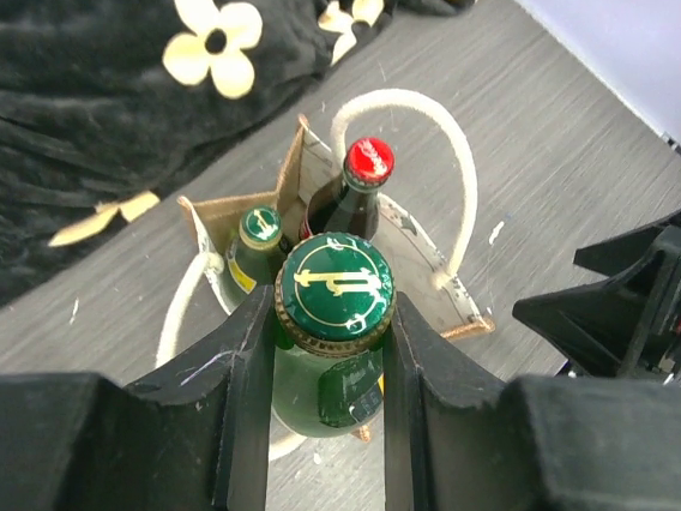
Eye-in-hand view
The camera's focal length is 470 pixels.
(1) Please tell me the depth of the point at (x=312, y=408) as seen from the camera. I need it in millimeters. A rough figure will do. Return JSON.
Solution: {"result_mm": 152}
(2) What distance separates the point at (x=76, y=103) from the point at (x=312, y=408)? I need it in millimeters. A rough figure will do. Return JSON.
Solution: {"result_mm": 362}
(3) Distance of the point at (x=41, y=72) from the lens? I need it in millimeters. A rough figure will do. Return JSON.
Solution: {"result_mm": 380}
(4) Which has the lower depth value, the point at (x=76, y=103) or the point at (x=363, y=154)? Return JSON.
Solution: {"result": "point at (x=363, y=154)"}
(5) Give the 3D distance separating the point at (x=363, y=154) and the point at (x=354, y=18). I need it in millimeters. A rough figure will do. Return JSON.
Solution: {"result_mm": 373}
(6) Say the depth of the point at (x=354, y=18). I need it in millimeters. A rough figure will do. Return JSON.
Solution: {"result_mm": 557}
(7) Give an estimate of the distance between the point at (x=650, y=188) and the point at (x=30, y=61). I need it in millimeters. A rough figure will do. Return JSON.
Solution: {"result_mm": 689}
